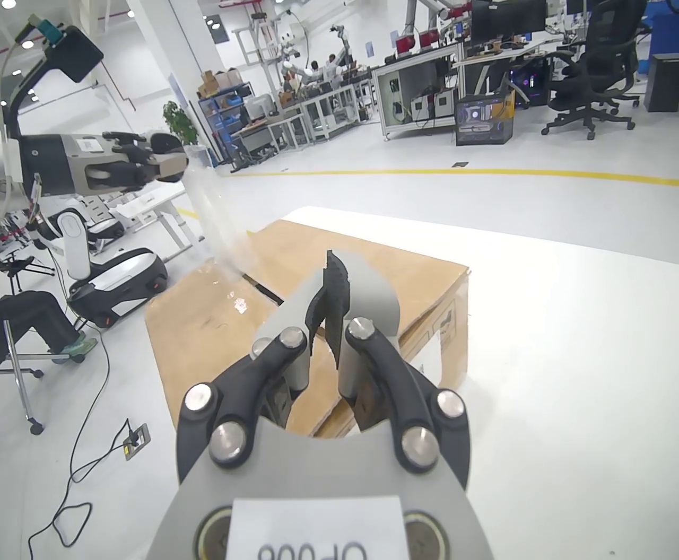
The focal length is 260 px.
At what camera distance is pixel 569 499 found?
18.5 centimetres

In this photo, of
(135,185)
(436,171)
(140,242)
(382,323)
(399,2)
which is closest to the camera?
(382,323)

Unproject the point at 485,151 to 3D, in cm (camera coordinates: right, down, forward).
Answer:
(143.0, -115.4, 226.6)

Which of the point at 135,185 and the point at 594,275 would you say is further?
the point at 594,275

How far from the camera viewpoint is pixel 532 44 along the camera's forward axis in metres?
2.328

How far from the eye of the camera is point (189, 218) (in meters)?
3.300

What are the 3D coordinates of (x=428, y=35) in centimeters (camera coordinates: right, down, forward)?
(124.2, -310.0, 301.6)

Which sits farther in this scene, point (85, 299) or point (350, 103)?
point (350, 103)

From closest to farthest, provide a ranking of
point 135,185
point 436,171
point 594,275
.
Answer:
point 135,185, point 594,275, point 436,171

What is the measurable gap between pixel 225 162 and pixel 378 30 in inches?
167.58

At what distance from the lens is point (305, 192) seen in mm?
2870

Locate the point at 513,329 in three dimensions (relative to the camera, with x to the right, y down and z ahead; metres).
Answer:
(0.236, 0.071, 0.321)

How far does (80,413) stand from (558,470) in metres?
1.952

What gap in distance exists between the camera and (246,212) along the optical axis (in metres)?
2.928

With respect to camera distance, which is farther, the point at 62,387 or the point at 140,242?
the point at 140,242

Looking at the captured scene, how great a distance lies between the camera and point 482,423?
0.255m

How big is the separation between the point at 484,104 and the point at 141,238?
4.347 metres

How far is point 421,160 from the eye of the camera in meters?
2.566

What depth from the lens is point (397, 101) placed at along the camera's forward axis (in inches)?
126.93

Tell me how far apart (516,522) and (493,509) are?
19 millimetres

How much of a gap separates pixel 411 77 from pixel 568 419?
3.958 metres

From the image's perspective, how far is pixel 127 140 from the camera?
29.6 cm

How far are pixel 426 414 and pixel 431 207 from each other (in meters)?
1.939
